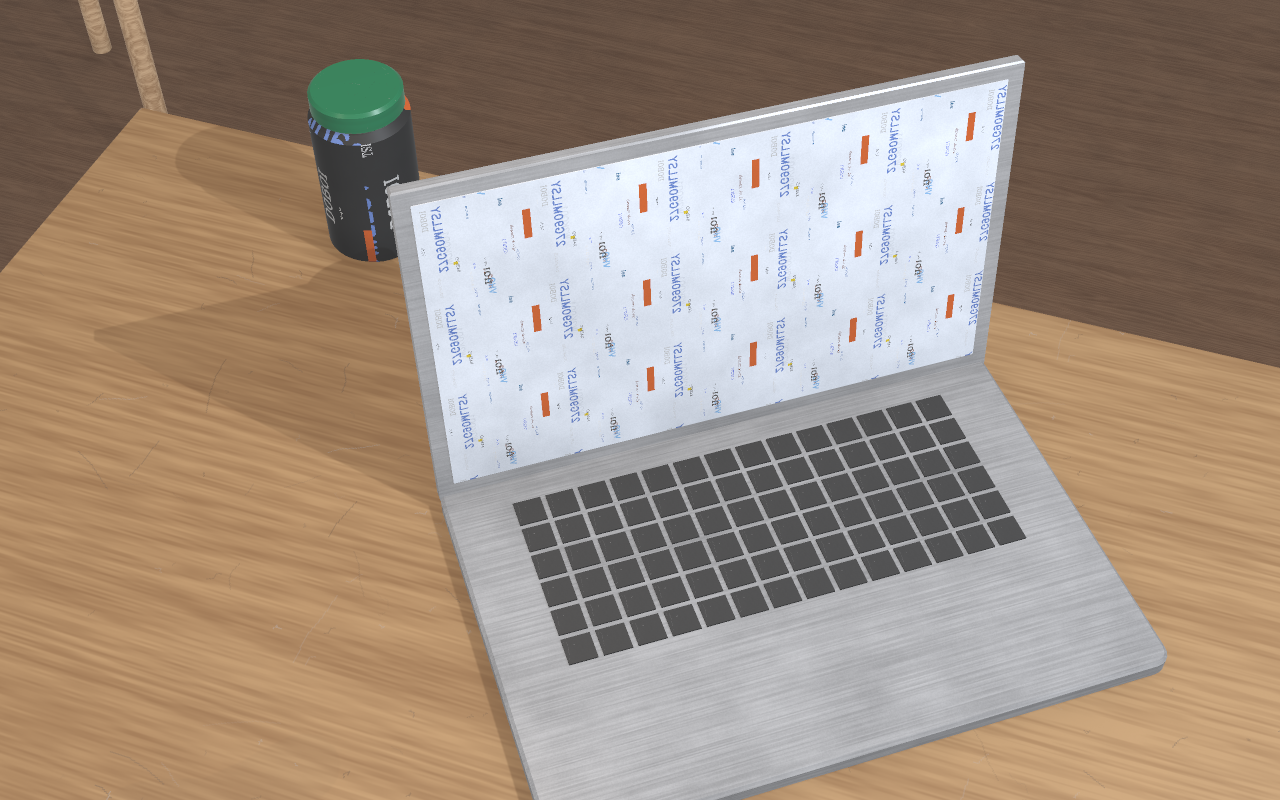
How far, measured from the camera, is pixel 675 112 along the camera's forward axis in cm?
238.9

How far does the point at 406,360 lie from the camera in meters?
1.01

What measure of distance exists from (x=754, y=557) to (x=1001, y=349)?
9.20 inches

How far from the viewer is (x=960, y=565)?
35.16 inches

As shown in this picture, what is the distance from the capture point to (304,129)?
2.36 metres

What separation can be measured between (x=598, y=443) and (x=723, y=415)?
0.249 feet

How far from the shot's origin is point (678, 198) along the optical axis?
2.760ft

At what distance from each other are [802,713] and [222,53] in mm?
1923

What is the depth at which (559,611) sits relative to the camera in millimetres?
871

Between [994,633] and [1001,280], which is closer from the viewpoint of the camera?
[994,633]

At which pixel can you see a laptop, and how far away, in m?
(750,445), 0.948 m

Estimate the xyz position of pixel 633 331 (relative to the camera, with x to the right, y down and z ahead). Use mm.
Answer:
(-4, -37, 889)

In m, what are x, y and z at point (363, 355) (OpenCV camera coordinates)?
(-0.171, -0.027, 1.012)

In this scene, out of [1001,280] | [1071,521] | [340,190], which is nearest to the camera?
[1071,521]

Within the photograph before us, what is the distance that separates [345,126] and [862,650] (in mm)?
432

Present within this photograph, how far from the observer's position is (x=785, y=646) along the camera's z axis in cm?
85.8

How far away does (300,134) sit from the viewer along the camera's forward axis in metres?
2.35

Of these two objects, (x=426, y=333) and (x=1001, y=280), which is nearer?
(x=426, y=333)
